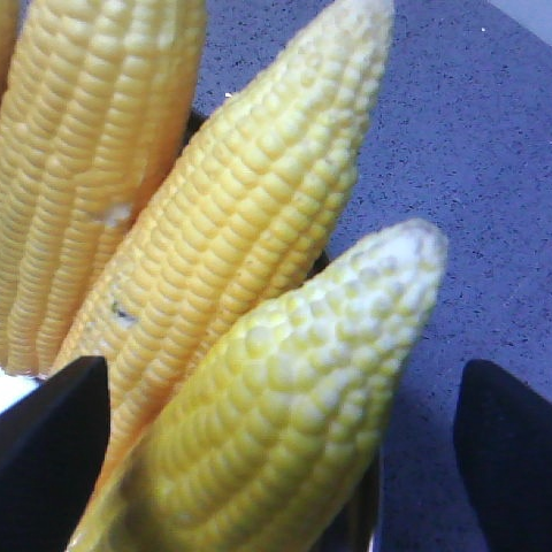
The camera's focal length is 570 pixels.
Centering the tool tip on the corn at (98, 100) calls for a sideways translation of 41 mm left.
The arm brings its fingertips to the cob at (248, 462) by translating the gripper 8 mm left, 3 mm down and 16 mm back.
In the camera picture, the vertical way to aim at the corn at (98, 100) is up.
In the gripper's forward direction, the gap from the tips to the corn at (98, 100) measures 27 mm.
